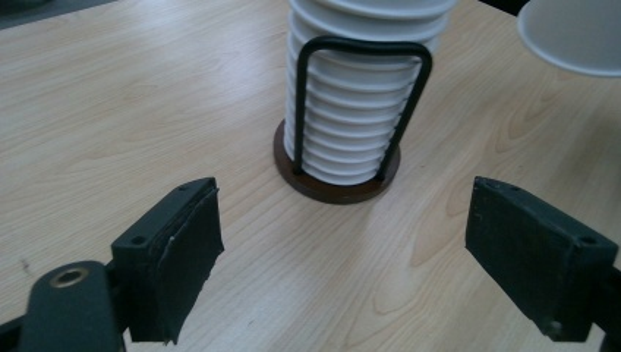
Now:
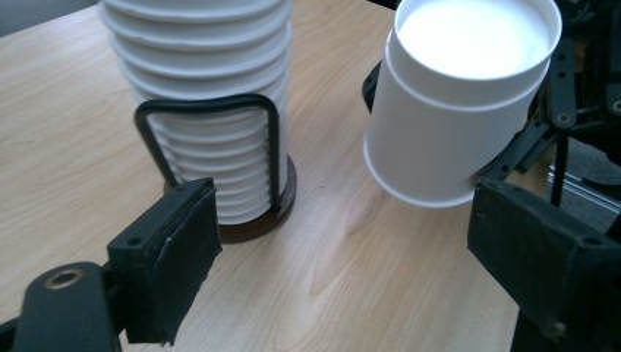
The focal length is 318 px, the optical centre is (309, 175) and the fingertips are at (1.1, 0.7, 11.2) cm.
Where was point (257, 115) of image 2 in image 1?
[408, 68]
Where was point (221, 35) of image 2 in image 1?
out of view
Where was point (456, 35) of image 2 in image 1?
out of view
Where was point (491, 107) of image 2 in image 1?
out of view
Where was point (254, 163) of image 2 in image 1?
[382, 122]
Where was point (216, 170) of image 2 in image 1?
[346, 121]
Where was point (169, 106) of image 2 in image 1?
[340, 43]
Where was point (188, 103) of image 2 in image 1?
[358, 42]
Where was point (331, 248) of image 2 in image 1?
[432, 225]
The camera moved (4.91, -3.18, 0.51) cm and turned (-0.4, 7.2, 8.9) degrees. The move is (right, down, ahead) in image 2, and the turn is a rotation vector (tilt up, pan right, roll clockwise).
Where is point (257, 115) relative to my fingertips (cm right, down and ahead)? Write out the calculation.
In image 1: (408, 68)
Lens distortion: small
With the camera's turn undone = (408, 68) rotated by (0.4, -7.2, -8.9) degrees = (349, 58)
Parallax in x = 349 - 257 = 92 px
Pixels from centre = 349 - 309 = 40 px
Depth = (focal length · move right - pixels from centre · move ahead) / parallax = (318 · 4.91 - 40 · 0.51) / 92 = (1561.38 - 20.4) / 92 = 1540.98 / 92 = 16.7 cm
Right of the camera = (x - centre x) · depth / focal length = (257 - 309) · 16.7 / 318 = -2.7 cm
Down from the camera = (y - centre y) · depth / focal length = (115 - 175) · 16.7 / 318 = -3.2 cm
From the fingertips = (right, down, depth) - fingertips = (-2.7, -3.2, 16.7) - (1.1, 0.7, 11.2) = (-3.8, -3.9, 5.5) cm
Between the fingers? no
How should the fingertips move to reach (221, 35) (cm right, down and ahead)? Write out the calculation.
In image 1: out of view, so can't triangulate
Depth ≈ 12.7 cm
Right of the camera = (x - centre x) · depth / focal length = (221 - 309) · 12.7 / 318 = -3.5 cm
Down from the camera = (y - centre y) · depth / focal length = (35 - 175) · 12.7 / 318 = -5.6 cm
From the fingertips = (right, down, depth) - fingertips = (-3.5, -5.6, 12.7) - (1.1, 0.7, 11.2) = (-4.6, -6.3, 1.5) cm
Between the fingers? no
